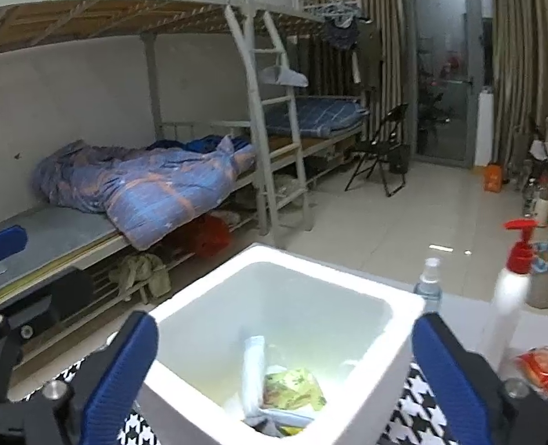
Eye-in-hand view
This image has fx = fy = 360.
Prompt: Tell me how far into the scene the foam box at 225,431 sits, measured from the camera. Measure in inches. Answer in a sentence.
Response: In camera coordinates, the foam box at 225,431 has a depth of 6.5 inches.

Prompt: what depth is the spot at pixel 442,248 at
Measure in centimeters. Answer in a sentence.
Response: The spot at pixel 442,248 has a depth from the camera of 201.3 centimeters.

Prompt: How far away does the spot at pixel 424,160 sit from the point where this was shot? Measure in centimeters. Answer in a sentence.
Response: Measured from the camera, the spot at pixel 424,160 is 372.7 centimeters away.

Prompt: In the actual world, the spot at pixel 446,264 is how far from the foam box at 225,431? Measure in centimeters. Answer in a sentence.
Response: The spot at pixel 446,264 and the foam box at 225,431 sit about 197.5 centimeters from each other.

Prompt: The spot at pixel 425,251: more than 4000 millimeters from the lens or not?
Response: no

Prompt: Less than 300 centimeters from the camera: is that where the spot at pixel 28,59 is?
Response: yes

